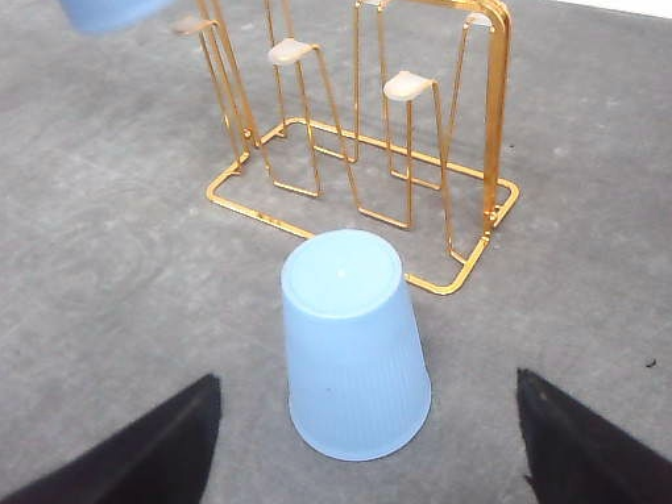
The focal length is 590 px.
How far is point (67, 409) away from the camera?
364 mm

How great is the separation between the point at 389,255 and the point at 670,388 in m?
0.186

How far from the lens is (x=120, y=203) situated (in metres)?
0.498

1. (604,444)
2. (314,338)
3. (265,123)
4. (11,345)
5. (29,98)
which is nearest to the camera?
(604,444)

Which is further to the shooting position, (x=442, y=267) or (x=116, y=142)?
(x=116, y=142)

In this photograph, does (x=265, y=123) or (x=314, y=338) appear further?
(x=265, y=123)

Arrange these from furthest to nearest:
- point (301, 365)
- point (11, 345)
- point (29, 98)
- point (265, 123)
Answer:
point (29, 98) → point (265, 123) → point (11, 345) → point (301, 365)

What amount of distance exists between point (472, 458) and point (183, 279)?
0.232m

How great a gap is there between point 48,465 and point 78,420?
0.028 meters

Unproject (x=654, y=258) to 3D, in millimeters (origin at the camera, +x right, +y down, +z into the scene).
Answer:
(213, 4, 391)

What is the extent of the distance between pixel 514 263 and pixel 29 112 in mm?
497

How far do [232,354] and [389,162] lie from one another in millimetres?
203

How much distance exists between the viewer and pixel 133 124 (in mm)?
580

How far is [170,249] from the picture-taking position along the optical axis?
45.2 cm

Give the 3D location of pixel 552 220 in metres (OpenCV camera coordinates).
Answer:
(0.158, -0.023, 0.427)

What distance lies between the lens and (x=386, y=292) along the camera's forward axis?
26.2 centimetres

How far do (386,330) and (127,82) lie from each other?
1.607 feet

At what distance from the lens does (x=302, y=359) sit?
280mm

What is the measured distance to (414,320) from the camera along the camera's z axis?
29.5 cm

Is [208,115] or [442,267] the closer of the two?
[442,267]

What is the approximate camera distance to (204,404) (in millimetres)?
112

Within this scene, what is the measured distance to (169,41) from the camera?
0.692m

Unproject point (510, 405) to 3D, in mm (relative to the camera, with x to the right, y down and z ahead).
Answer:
(98, 86, 330)
